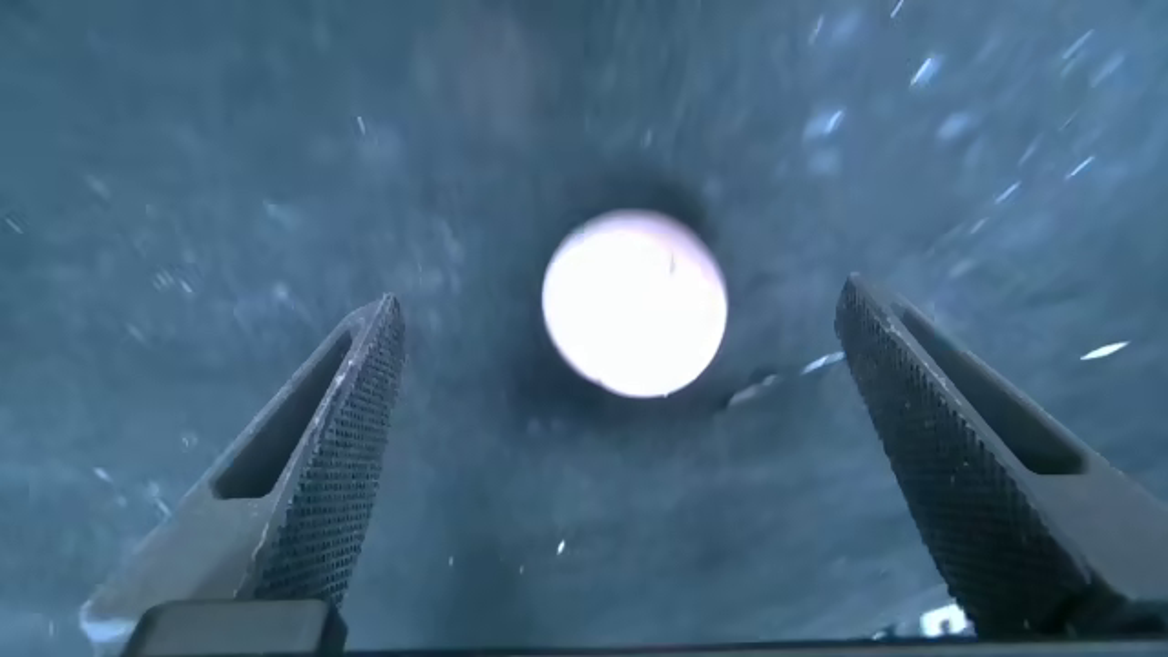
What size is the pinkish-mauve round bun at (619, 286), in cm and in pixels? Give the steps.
True size ≈ 6.8 cm
Edges: (568, 235), (703, 370)
Size in the image = √((703 - 568)² + (370 - 235)²) = 191 px
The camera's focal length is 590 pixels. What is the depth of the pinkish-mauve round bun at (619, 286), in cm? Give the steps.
Distance = focal length · true size / size in the image = 590 · 6.8 / 191 = 21.0 cm
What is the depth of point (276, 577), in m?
0.07
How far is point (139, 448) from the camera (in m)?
0.23
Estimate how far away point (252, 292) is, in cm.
21.6
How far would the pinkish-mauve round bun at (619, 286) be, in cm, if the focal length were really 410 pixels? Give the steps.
Distance = focal length · true size / size in the image = 410 · 6.8 / 191 = 14.6 cm
